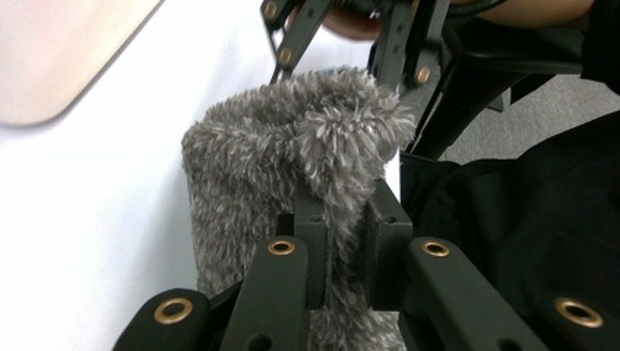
Q1. Tell me the distance from the viewpoint to the fabric seen at (293, 167). Give it in centimetres.
A1. 10.2 centimeters

Q2. distance from camera to the point at (173, 40)? Give it in centimetres.
A2. 29.8 centimeters

Q3. is the camera less than 53 centimeters away from the point at (47, 196)
True or false?
A3. true

Q4. Does the point at (334, 323) lie farther from the camera than the point at (383, 82)? True or false?
A4. false

Q5. Depth-wise, which is further back, the point at (293, 218) or the point at (285, 262)?
A5. the point at (293, 218)

